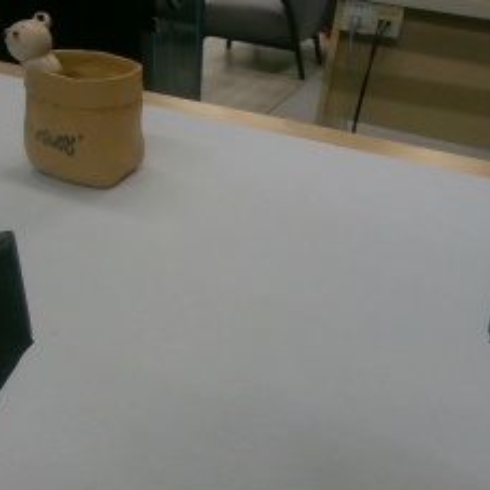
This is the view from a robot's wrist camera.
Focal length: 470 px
The width across the small tan cup at pixel (x=83, y=124) works out to 8 centimetres.
The small tan cup at pixel (x=83, y=124) lies at roughly 31 centimetres from the camera.
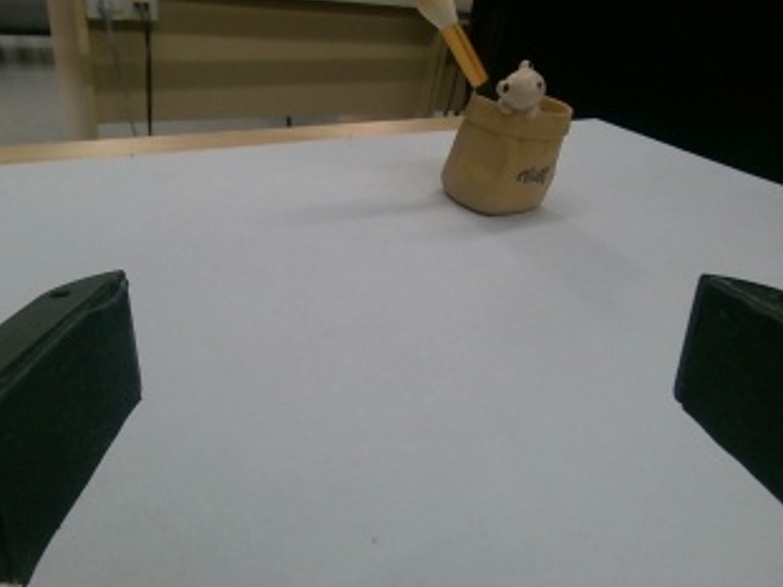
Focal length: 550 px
The small tan cup at pixel (x=499, y=167) lies at roughly 39 centimetres from the camera.
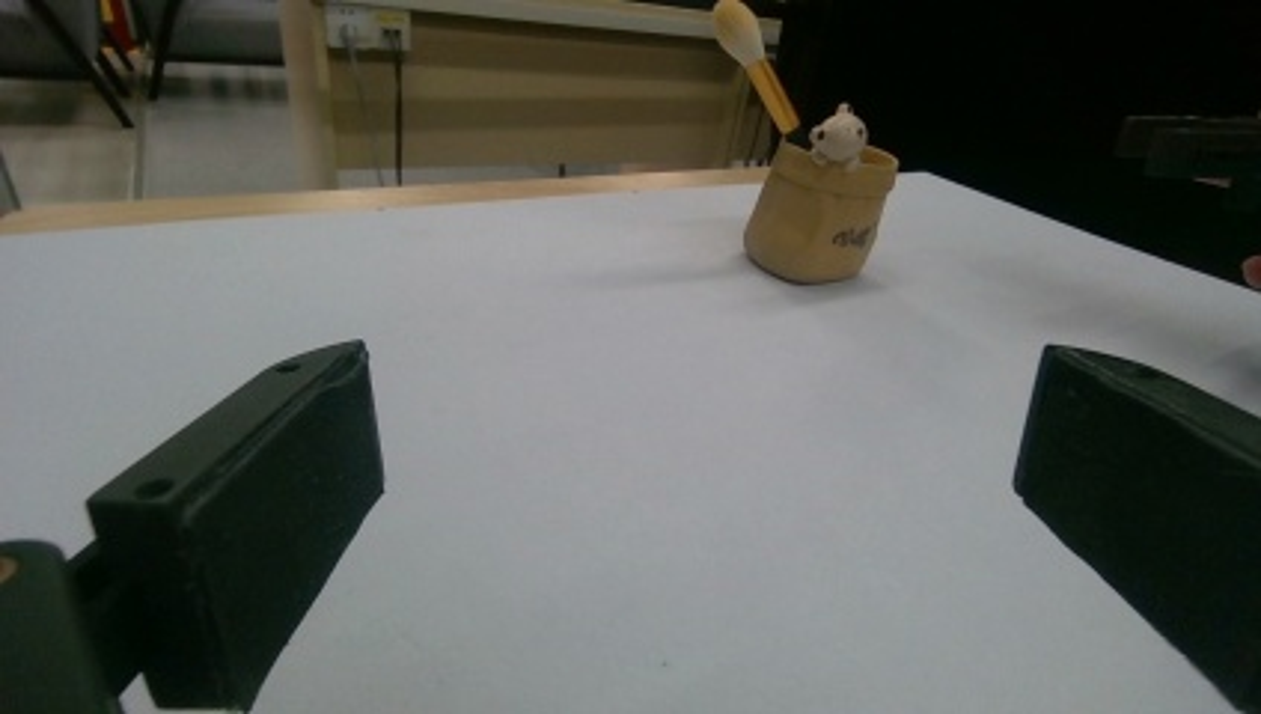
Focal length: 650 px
The small tan cup at pixel (x=813, y=227) lies at roughly 39 centimetres from the camera.
